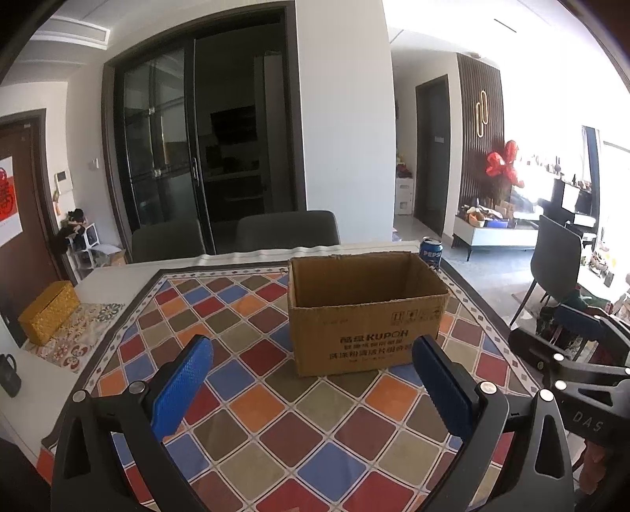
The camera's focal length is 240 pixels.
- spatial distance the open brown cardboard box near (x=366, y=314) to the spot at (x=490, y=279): 224 centimeters
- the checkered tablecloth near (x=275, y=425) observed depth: 29 centimeters
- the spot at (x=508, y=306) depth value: 149 centimeters
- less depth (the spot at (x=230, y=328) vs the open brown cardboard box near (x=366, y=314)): the open brown cardboard box near (x=366, y=314)
